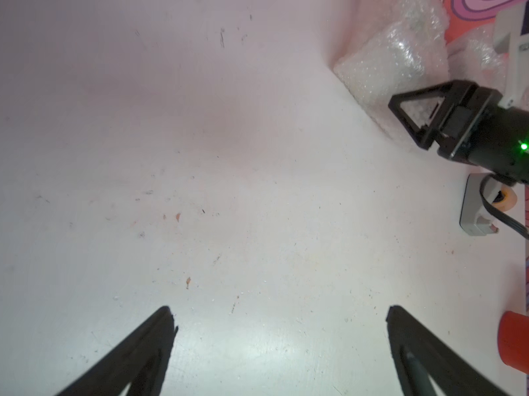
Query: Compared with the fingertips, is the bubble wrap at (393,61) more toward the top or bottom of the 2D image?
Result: The bubble wrap at (393,61) is closer to the top edge than the fingertips.
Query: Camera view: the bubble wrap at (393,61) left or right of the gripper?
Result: Should be right.
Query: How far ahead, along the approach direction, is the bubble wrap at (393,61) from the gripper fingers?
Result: Roughly 10.3 inches ahead of the tips.
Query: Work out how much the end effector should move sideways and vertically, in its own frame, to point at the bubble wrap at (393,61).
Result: Move 5.8 inches to the right and 4.1 inches up.
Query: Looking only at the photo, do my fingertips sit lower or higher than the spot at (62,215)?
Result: The fingertips are lower in the photo.
